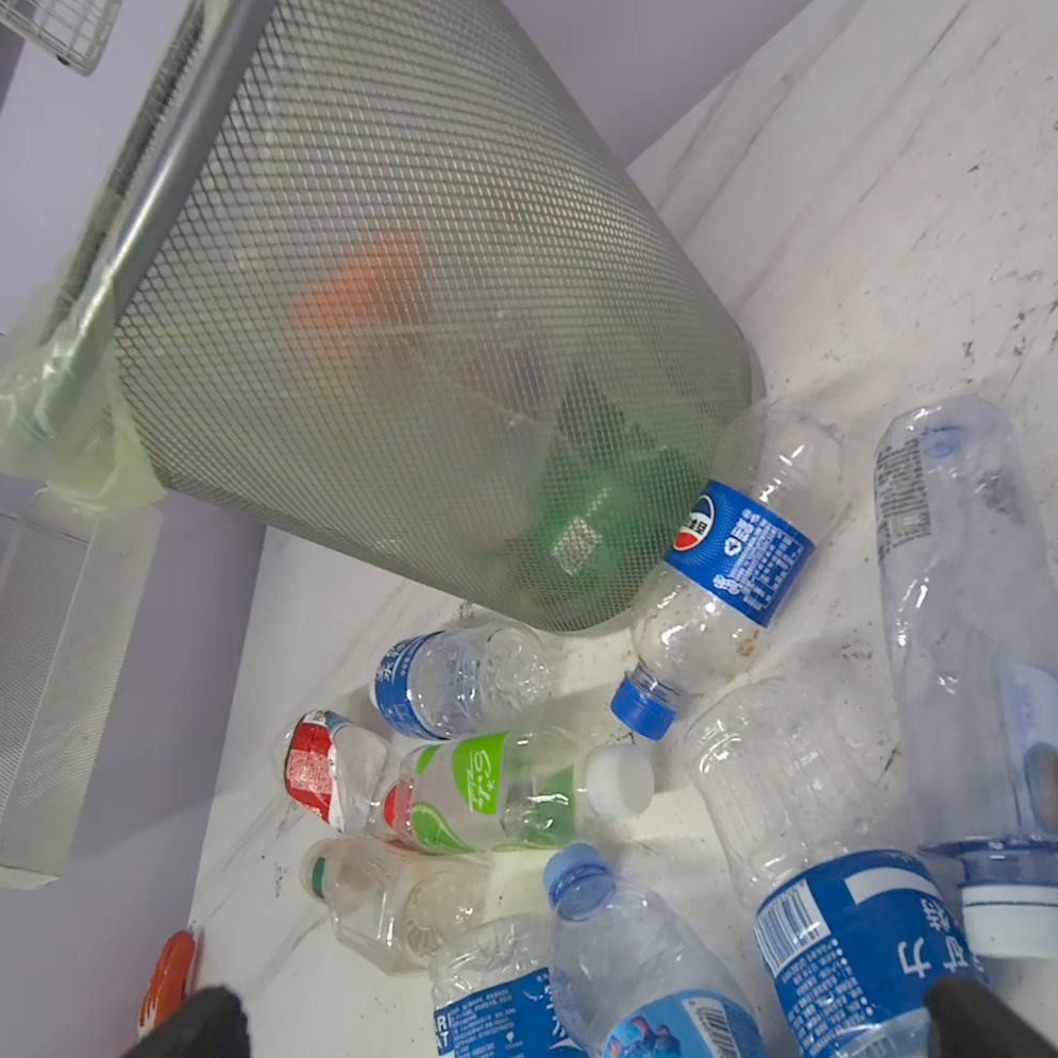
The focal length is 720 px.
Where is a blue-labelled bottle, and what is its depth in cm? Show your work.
Pixel: (855, 926)
Edges: (776, 989), (952, 916)
Size in pixels = √((952 - 776)² + (989 - 916)²) = 191 px
Real size ≈ 6.0 cm
Distance from the camera = focal length · real size / size in pixels = 720 · 6.0 / 191 = 22.6 cm
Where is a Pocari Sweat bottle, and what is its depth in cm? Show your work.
Pixel: (1010, 816)
Edges: (927, 406), (1038, 956)
Size in pixels = √((1038 - 927)² + (956 - 406)²) = 561 px
Real size ≈ 17.9 cm
Distance from the camera = focal length · real size / size in pixels = 720 · 17.9 / 561 = 23.0 cm
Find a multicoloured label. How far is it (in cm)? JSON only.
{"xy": [685, 1055], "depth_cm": 23.4}
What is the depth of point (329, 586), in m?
0.715
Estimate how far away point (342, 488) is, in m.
0.278
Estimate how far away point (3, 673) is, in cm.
65.7
